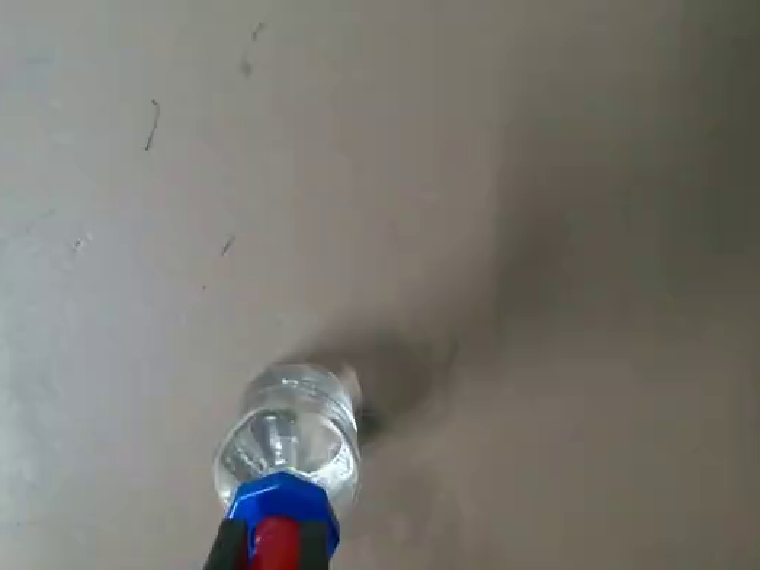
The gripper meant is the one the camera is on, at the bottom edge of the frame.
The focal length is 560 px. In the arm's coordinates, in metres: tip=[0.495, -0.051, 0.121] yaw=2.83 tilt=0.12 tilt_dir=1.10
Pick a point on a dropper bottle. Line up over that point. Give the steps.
Dropper bottle: at (308, 413)
Where the gripper would land: (276, 548)
Offset right in the picture ≈ 0.007 m
Offset up in the picture ≈ 0.016 m
Picture right, in the arm's axes = (cos(yaw), sin(yaw)) = (cos(2.83), sin(2.83)) = (-0.952, 0.307)
Picture up, in the arm's axes = (-sin(yaw), cos(yaw)) = (-0.307, -0.952)
Move = offset right × picture right + offset up × picture up = 0.007 × (-0.952, 0.307) + 0.016 × (-0.307, -0.952) = (-0.012, -0.013) m
Target = tip + move = (0.495, -0.051) + (-0.012, -0.013) = (0.483, -0.064) m
Distance to move = √((-0.012)² + (-0.013)²) = 0.018 m
Lined up before moving (within 0.02 m)? 0.018 < 0.02, so yes
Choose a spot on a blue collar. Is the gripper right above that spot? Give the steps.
Blue collar: at (281, 499)
Where the gripper would land: (276, 548)
Offset right in the picture ≈ 0.000 m
Offset up in the picture ≈ 0.009 m
Picture right, in the arm's axes = (cos(yaw), sin(yaw)) = (cos(2.83), sin(2.83)) = (-0.952, 0.307)
Picture up, in the arm's axes = (-sin(yaw), cos(yaw)) = (-0.307, -0.952)
Move = offset right × picture right + offset up × picture up = 0.000 × (-0.952, 0.307) + 0.009 × (-0.307, -0.952) = (-0.003, -0.009) m
Target = tip + move = (0.495, -0.051) + (-0.003, -0.009) = (0.492, -0.060) m
Distance to move = √((-0.003)² + (-0.009)²) = 0.009 m
Lined up (within 0.02 m)? 0.009 < 0.02, so yes
